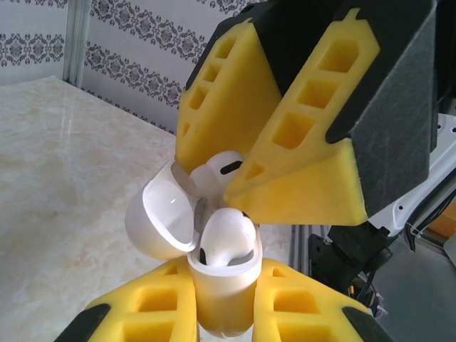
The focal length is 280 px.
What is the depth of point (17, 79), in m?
0.655
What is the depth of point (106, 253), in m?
0.377
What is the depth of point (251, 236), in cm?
7.8
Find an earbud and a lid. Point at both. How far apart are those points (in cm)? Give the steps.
Earbud: at (229, 236), depth ~ 7.6 cm
Lid: at (160, 211), depth ~ 7.8 cm
Gap across the image ~ 2.0 cm
Depth gap = 7.8 - 7.6 = 0.2 cm
Total distance = sqrt(gap across the image**2 + depth gap**2) = sqrt(2.0**2 + 0.2**2) = 2.0 cm
